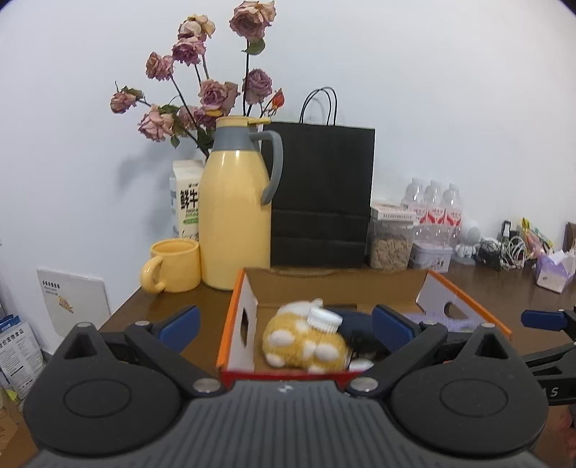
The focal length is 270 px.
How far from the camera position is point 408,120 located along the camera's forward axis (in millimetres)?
636

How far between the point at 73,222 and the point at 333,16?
105.4 centimetres

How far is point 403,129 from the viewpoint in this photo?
644mm

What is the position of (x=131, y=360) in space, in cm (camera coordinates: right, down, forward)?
(-5.8, 4.5, 8.2)

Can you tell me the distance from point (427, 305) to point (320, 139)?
40.6 centimetres

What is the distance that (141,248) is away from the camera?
0.744m

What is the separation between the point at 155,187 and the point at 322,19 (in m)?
0.673

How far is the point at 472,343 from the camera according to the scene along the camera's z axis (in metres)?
0.070

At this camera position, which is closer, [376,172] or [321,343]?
[321,343]

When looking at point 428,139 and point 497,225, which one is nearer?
point 428,139

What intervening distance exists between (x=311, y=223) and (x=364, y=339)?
1.212 feet

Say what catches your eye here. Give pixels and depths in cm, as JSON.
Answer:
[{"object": "milk carton", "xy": [188, 202], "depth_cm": 52.7}]

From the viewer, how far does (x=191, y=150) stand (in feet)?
2.190

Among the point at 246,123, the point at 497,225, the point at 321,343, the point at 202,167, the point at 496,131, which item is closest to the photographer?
the point at 321,343

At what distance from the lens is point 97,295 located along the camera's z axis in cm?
78.8

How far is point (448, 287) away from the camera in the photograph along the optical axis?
0.368 meters

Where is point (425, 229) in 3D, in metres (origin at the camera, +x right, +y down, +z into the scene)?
(0.380, -0.030, 0.665)

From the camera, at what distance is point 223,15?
1.798 feet
